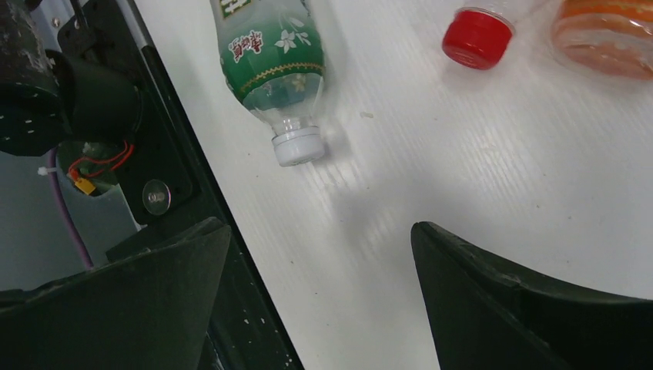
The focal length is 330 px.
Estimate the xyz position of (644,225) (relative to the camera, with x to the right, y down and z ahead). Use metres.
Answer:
(0.178, 0.023, 0.182)

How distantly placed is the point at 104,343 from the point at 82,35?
1.065 ft

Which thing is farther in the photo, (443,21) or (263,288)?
(263,288)

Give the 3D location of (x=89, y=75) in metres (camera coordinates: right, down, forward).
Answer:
(-0.166, -0.076, 0.233)

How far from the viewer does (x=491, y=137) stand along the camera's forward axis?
8.05 inches

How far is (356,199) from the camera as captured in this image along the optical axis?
0.765 ft

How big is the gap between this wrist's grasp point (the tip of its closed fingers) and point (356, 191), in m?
0.088

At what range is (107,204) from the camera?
306 mm

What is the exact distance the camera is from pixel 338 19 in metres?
0.231

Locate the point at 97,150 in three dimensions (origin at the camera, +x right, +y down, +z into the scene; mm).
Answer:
(-196, -28, 284)

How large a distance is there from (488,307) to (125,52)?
1.053 ft

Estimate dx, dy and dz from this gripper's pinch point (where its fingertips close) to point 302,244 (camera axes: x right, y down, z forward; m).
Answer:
(-0.014, 0.027, 0.099)

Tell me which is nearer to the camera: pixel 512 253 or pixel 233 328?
pixel 512 253

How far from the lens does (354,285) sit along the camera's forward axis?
0.237 metres

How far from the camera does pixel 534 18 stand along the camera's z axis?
194 millimetres

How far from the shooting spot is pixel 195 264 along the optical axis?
11.2cm

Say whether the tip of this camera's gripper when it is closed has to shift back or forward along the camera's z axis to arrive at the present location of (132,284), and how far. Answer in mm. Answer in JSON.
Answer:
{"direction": "back", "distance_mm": 73}

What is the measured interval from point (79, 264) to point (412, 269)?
31.3 cm

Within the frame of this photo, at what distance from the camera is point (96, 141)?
26.8 centimetres

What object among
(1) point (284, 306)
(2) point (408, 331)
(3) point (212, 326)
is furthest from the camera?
(3) point (212, 326)

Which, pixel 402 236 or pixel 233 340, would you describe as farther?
pixel 233 340

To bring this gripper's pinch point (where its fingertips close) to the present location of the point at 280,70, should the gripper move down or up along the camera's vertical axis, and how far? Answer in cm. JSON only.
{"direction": "up", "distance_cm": 8.1}

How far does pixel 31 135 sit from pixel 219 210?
12.7 centimetres

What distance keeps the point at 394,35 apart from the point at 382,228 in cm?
13.0

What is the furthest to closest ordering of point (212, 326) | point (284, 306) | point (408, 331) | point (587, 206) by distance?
point (212, 326), point (284, 306), point (408, 331), point (587, 206)

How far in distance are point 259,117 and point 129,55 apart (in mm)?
161

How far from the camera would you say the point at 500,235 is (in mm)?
205
